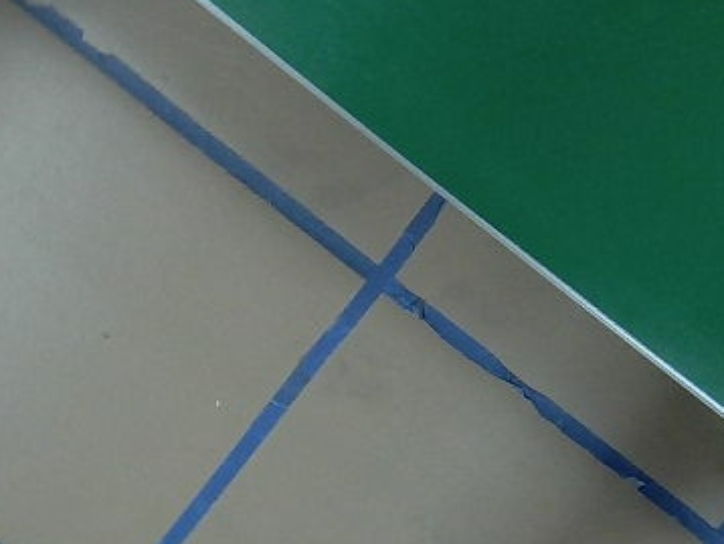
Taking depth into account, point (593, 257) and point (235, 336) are 18 cm apart.
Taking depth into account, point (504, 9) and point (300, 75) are 9 cm apart.
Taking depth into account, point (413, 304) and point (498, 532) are 13 cm apart.
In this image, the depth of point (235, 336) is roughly 48 cm.
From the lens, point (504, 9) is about 41 cm away.
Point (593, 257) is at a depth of 42 cm.
